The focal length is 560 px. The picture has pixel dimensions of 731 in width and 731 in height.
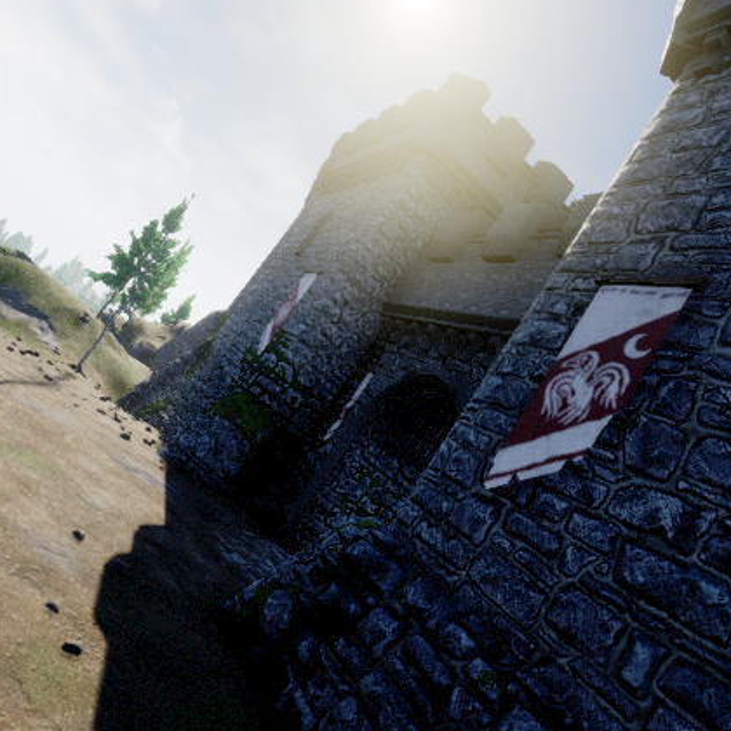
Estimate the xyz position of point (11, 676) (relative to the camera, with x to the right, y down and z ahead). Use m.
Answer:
(-3.29, 2.84, 5.24)

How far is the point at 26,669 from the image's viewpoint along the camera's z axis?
545cm

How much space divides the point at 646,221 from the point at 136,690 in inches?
393

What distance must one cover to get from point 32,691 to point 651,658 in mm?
5937

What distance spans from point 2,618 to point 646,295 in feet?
30.3

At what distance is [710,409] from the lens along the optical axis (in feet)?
23.3

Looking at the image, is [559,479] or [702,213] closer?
[559,479]

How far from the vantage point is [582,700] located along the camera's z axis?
6.40m

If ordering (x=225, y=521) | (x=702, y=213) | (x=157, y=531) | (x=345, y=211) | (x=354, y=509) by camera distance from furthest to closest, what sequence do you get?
1. (x=345, y=211)
2. (x=354, y=509)
3. (x=225, y=521)
4. (x=157, y=531)
5. (x=702, y=213)

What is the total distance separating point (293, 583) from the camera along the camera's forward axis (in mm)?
9427

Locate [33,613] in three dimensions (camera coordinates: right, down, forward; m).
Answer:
(-3.71, 2.73, 6.25)

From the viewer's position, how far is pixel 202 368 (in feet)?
81.6

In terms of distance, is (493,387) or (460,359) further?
(460,359)

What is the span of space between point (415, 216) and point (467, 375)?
7.84 metres

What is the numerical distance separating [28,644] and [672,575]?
668 cm

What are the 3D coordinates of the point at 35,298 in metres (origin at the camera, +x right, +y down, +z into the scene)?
(-15.90, -3.26, 25.23)

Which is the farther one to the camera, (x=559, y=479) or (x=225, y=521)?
(x=225, y=521)

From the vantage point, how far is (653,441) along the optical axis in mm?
7402

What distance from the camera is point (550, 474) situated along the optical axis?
27.0 feet

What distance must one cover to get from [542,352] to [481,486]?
249 centimetres

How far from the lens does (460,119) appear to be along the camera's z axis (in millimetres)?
19868

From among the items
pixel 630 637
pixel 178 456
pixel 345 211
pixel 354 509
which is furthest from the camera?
pixel 345 211

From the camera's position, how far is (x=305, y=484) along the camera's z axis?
60.3 ft
